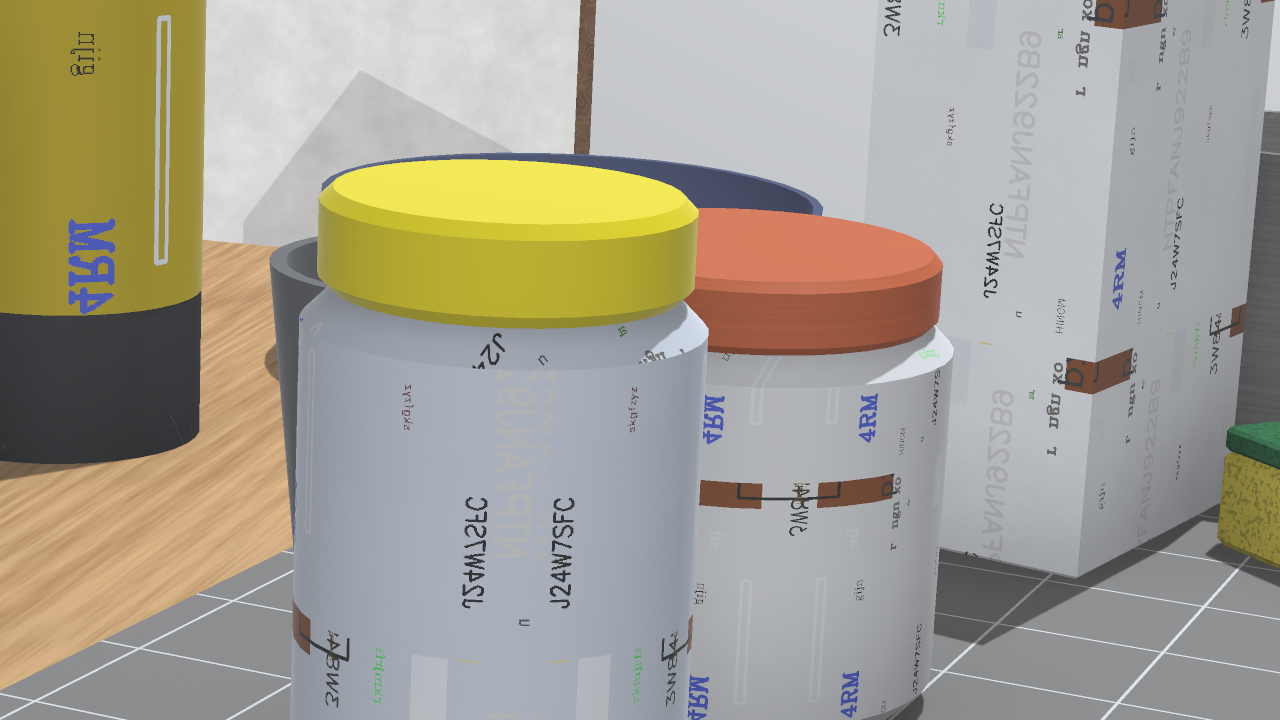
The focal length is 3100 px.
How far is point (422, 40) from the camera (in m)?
4.043
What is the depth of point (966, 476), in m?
0.764
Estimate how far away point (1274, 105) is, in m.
2.482
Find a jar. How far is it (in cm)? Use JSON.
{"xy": [498, 447], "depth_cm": 43.6}
